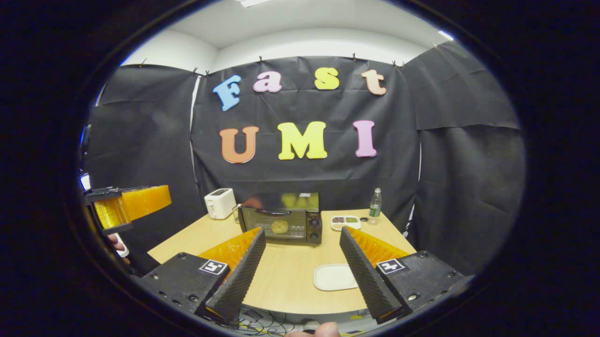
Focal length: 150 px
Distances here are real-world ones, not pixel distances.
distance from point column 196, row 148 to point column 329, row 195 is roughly 110 centimetres
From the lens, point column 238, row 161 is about 103 centimetres away.
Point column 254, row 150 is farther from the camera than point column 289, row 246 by 49 centimetres.
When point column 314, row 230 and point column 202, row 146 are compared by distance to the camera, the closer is point column 314, row 230.
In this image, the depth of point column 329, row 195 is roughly 106 centimetres.
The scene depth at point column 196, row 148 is 95 centimetres.
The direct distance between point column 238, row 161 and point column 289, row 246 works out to 77 centimetres.
